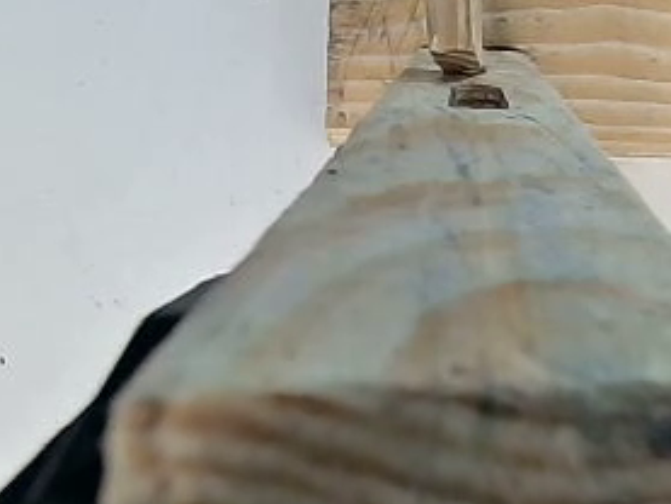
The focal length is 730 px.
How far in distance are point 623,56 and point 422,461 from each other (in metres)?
0.180

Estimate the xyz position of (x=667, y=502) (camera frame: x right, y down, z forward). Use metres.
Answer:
(0.025, 0.019, 0.052)

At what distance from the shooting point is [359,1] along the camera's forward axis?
0.662 feet

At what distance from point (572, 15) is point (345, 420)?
0.177 m

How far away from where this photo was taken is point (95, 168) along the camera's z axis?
0.907 feet

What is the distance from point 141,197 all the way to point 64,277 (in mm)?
38

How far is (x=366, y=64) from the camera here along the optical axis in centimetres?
20.0

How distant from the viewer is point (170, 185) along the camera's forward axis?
0.897 feet

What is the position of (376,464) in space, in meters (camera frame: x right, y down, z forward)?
(0.003, 0.015, 0.053)

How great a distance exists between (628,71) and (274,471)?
0.183 meters

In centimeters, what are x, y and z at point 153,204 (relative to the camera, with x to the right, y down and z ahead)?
(-6.3, -1.7, 27.4)

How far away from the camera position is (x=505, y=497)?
5.2 centimetres

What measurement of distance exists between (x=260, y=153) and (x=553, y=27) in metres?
0.116

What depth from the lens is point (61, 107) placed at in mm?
279

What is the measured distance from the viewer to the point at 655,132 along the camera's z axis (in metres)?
0.204

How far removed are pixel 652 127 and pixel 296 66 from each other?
0.128 meters

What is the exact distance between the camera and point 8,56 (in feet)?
0.924

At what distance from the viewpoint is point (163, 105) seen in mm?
275
